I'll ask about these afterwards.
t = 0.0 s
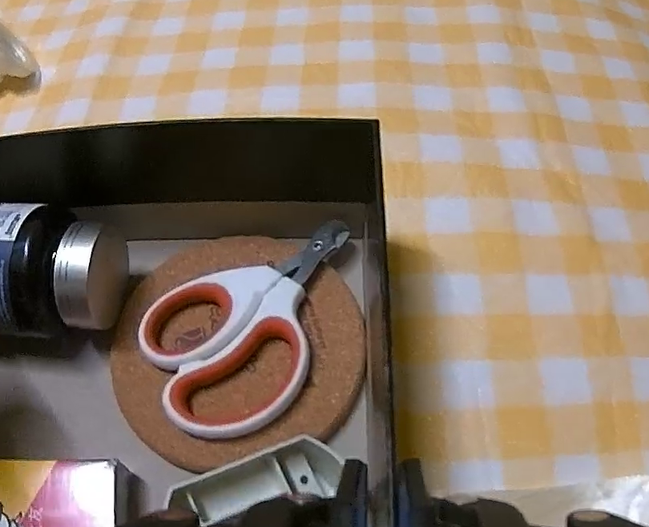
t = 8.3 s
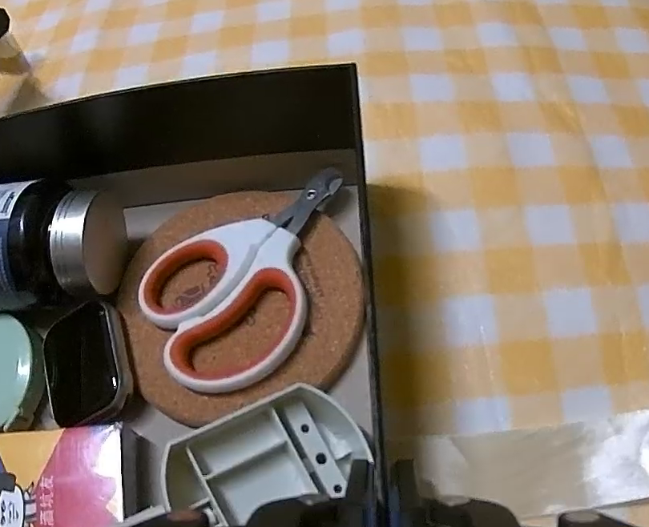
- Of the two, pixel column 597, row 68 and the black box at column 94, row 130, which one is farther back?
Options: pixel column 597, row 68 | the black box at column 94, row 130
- pixel column 597, row 68
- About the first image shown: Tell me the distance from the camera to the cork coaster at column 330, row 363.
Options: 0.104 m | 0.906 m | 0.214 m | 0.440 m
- 0.214 m
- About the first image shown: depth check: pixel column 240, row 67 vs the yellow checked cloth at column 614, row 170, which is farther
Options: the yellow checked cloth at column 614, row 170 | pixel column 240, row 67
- pixel column 240, row 67
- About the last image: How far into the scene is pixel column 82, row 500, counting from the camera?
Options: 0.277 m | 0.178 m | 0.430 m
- 0.178 m
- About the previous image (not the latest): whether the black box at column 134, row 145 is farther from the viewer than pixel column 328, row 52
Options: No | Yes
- No
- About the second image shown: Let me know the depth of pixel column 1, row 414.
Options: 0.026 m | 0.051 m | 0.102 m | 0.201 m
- 0.201 m
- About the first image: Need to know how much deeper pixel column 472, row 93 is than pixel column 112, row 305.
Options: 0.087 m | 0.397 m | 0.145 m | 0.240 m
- 0.087 m
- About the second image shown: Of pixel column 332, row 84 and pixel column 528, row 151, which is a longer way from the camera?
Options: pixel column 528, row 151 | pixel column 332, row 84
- pixel column 528, row 151
